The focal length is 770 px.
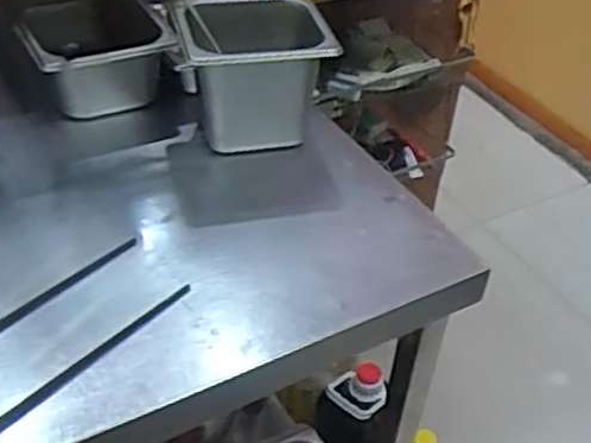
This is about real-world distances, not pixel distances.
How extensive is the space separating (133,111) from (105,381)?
1.390ft

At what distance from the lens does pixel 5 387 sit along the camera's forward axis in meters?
0.665

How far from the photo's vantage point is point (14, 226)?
2.723ft

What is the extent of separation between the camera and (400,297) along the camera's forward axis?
0.783m

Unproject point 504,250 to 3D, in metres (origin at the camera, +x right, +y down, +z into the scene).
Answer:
(0.573, 0.078, 2.067)

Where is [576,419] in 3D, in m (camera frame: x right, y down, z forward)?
(0.660, 0.466, 1.747)

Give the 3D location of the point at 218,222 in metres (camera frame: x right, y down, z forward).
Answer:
(-0.084, 0.002, 0.872)

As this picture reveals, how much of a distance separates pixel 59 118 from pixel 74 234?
0.215 meters

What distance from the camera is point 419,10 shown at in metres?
1.532

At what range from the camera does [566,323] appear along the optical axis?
196.4cm

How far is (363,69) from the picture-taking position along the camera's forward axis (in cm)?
132.8

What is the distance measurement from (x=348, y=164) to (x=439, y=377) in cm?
91.1

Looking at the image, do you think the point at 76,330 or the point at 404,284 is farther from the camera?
the point at 404,284

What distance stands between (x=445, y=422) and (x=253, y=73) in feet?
3.390

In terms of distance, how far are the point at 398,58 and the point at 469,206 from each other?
2.755 ft

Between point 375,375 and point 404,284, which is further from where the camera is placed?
point 375,375

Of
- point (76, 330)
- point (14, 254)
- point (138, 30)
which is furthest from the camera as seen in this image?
point (138, 30)

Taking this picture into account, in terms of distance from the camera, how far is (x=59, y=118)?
968mm

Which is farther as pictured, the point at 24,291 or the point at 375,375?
the point at 375,375

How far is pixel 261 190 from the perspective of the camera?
0.923 meters

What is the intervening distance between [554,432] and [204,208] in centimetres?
118.7

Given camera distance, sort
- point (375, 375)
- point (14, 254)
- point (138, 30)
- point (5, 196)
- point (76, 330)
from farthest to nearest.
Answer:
point (375, 375) > point (138, 30) > point (5, 196) > point (14, 254) > point (76, 330)

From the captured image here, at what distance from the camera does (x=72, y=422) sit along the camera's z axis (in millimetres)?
644
